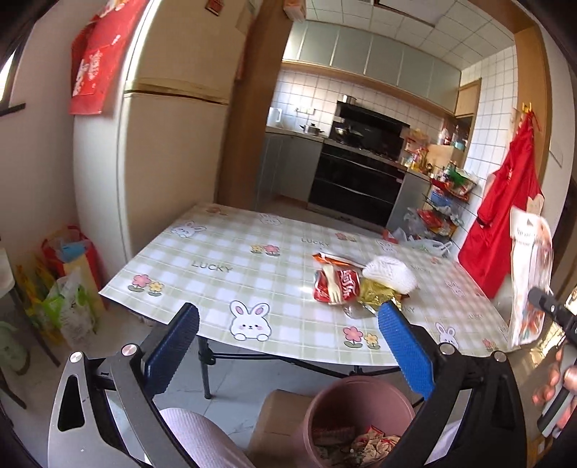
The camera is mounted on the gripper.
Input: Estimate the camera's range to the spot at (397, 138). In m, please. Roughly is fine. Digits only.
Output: 2.21
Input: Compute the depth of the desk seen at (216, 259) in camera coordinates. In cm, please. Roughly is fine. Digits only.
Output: 51
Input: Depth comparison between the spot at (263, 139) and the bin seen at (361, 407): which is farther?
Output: spot at (263, 139)
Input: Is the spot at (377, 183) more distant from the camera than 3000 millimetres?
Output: No
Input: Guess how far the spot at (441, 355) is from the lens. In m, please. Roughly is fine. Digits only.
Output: 0.06
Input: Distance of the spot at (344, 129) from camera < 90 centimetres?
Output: No
